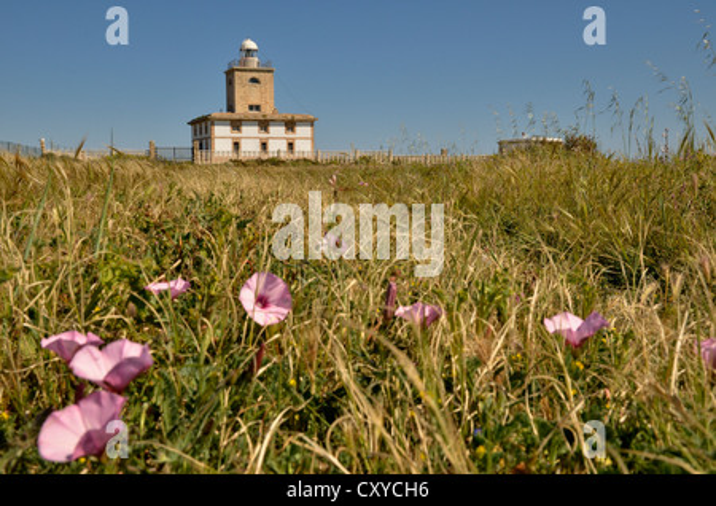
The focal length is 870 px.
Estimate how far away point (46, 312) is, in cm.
37.4
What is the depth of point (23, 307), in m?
0.374
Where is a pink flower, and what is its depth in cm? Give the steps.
Position in the image: (80, 427)
Endpoints: (40, 455), (123, 398)
Size in the image = √((123 - 40)² + (455 - 398)²) = 101 px
Real size ≈ 4.2 cm
Depth = focal length × real size / size in the image = 870 × 4.2 / 101 = 36.2 cm
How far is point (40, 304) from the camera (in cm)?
37.3
